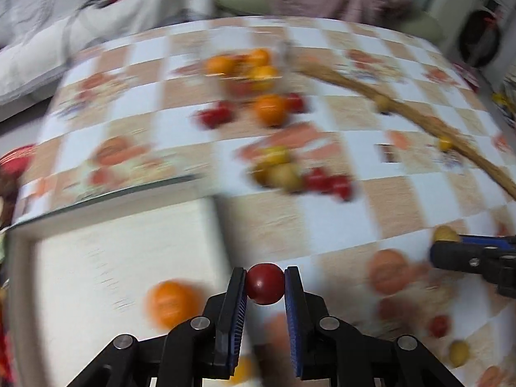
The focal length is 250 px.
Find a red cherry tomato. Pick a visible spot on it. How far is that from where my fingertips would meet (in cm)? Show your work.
Where the fingertips would meet: at (265, 275), depth ≈ 13.1 cm
Red cherry tomato: at (265, 280), depth ≈ 11.2 cm
Ahead = object depth - fingertip depth = 11.2 - 13.1 = -1.9 cm
Right of the fingertips ≈ 0.0 cm
Down from the fingertips ≈ -0.3 cm
Total distance = √(ahead² + right² + down²) = √((-1.9)² + 0.0² + (-0.3)²) = 1.9 cm
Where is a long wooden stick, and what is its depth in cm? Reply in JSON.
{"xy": [386, 105], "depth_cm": 27.6}
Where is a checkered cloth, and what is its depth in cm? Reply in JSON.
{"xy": [130, 97], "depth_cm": 27.2}
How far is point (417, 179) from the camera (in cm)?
25.0
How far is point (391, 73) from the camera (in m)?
0.343
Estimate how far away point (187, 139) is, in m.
0.247
